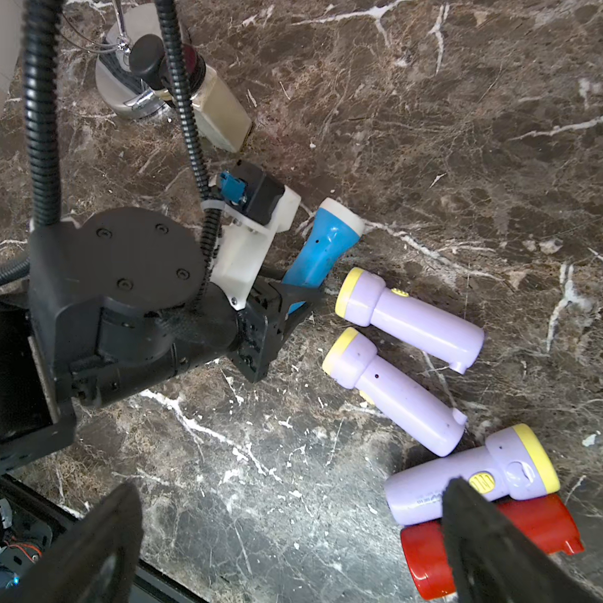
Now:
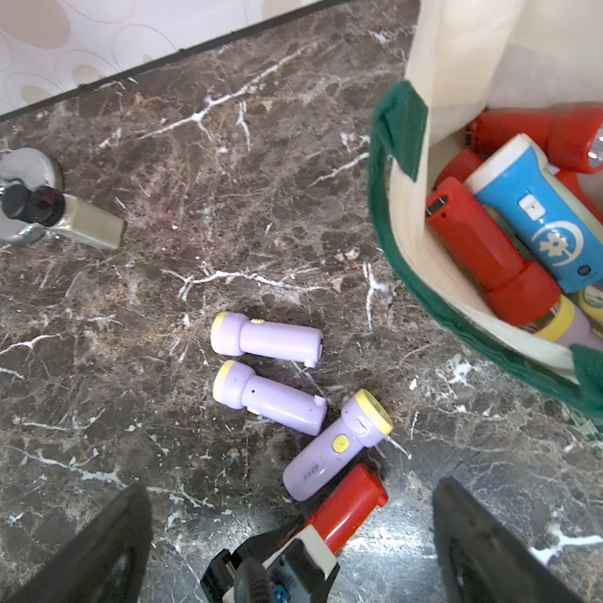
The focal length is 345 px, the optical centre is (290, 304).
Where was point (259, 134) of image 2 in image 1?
[458, 53]
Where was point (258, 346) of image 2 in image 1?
[395, 324]
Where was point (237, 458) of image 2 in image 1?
[322, 440]
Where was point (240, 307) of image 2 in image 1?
[372, 267]
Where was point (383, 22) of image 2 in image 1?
out of view
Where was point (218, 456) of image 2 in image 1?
[301, 428]
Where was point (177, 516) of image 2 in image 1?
[236, 474]
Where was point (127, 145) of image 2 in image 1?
[276, 29]
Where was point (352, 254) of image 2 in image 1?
[549, 246]
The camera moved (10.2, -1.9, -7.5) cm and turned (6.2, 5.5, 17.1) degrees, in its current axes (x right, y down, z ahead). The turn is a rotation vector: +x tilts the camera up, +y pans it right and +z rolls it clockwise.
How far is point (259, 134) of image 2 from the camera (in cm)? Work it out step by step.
Same point in image 1: (458, 53)
Lens distortion: small, but non-square pixels can throw off triangulation
Depth by eye ≈ 44.9 cm
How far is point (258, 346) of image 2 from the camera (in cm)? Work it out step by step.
Same point in image 1: (395, 324)
Lens distortion: small
With the camera's turn undone = (395, 324) rotated by (-6.2, -5.5, -17.1) degrees = (367, 334)
Parallax in x = 367 - 258 = 109 px
Pixels from centre = 367 - 290 = 77 px
Depth = (focal length * move right - pixels from centre * move ahead) / parallax = (345 * 10.2 - 77 * (-7.5)) / 109 = (3519 - (-577.5)) / 109 = 4096.5 / 109 = 37.6 cm
